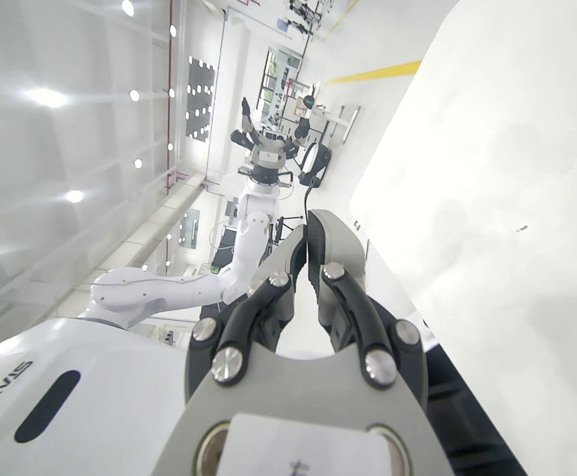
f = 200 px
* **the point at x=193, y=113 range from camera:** 703cm
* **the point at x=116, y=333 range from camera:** 35cm
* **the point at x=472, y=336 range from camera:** 29cm
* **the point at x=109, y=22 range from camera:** 416cm
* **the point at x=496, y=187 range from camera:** 31cm
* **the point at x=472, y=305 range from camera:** 30cm
